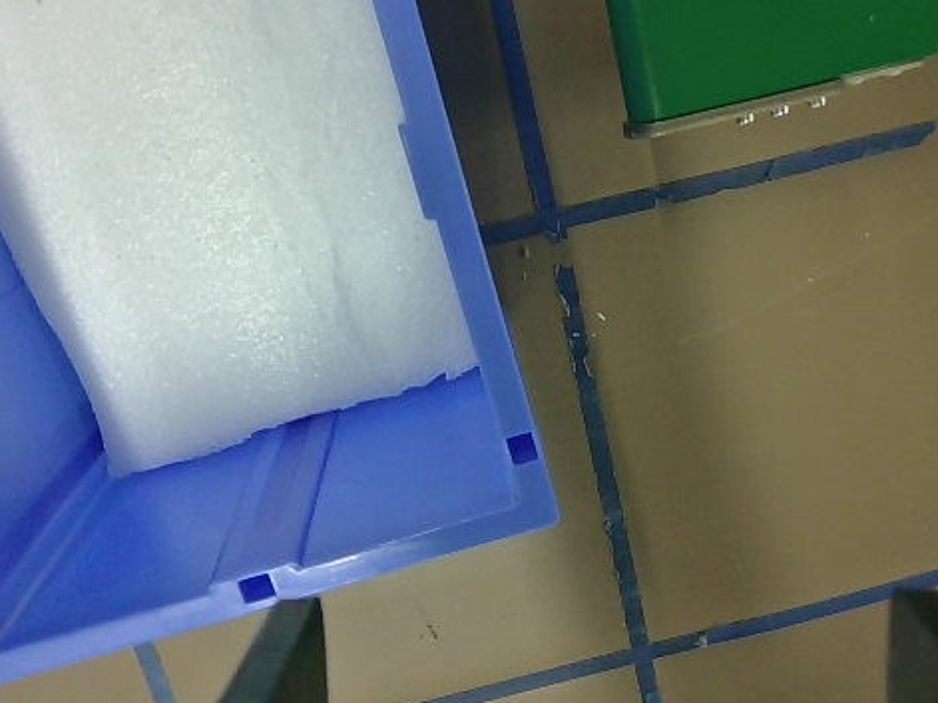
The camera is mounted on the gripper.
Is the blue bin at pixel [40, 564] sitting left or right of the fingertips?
left
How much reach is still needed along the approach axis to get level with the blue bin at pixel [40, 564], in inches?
6.6 inches
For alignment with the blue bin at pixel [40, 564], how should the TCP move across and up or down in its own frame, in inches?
left: 7.4 inches, down: 2.4 inches
